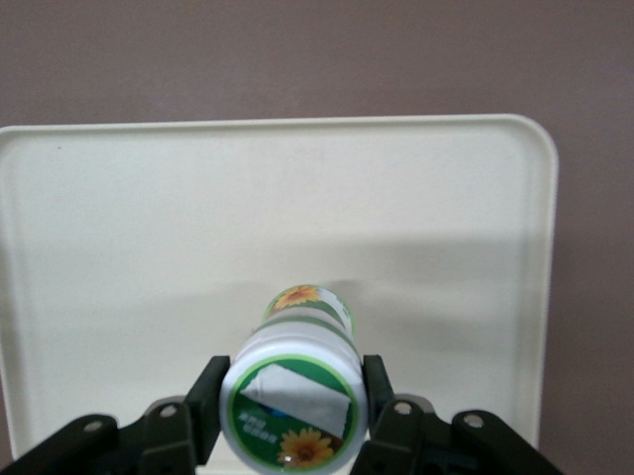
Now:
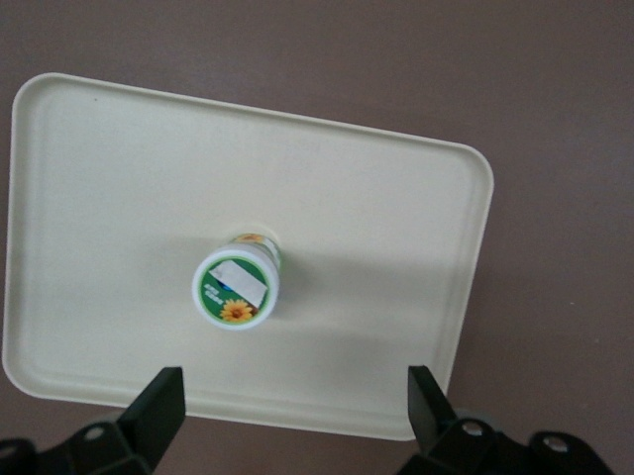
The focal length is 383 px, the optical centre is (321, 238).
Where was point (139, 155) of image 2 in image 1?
[117, 202]
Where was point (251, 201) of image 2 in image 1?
[253, 232]
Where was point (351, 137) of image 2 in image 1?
[360, 132]
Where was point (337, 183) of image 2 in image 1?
[353, 193]
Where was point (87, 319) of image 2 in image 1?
[95, 396]
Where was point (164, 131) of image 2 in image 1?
[140, 168]
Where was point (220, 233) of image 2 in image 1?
[224, 276]
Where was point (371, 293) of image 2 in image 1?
[419, 320]
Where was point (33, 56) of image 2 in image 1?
out of view
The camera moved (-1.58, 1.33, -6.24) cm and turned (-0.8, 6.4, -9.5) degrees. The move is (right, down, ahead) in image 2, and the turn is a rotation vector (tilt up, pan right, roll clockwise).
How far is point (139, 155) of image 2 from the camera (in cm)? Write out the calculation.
Match in image 1: (117, 202)
Lens distortion: small
Corrected for the turn = (117, 202) rotated by (0.8, -6.4, 9.5) degrees = (68, 155)
Parallax in x = 68 - 139 = -71 px
Pixels from centre = 68 - 321 = -253 px
Depth = (focal length * move right - pixels from centre * move ahead) / parallax = (383 * (-1.58) - (-253) * (-6.24)) / (-71) = (-605.14 - 1578.72) / (-71) = -2183.86 / (-71) = 30.8 cm
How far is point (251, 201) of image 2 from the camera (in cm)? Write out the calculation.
Match in image 1: (253, 232)
Lens distortion: small
Corrected for the turn = (253, 232) rotated by (0.8, -6.4, 9.5) degrees = (210, 211)
Parallax in x = 210 - 251 = -41 px
Pixels from centre = 210 - 321 = -111 px
Depth = (focal length * move right - pixels from centre * move ahead) / parallax = (383 * (-1.58) - (-111) * (-6.24)) / (-41) = (-605.14 - 692.64) / (-41) = -1297.78 / (-41) = 31.7 cm
